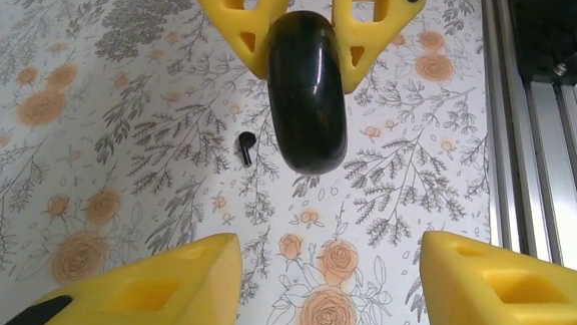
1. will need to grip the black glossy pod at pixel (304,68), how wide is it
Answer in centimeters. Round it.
The black glossy pod at pixel (304,68): about 2 centimeters.
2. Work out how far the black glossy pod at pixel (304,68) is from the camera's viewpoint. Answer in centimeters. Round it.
About 10 centimeters from the camera.
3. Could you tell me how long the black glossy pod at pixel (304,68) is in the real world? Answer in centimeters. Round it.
around 5 centimeters
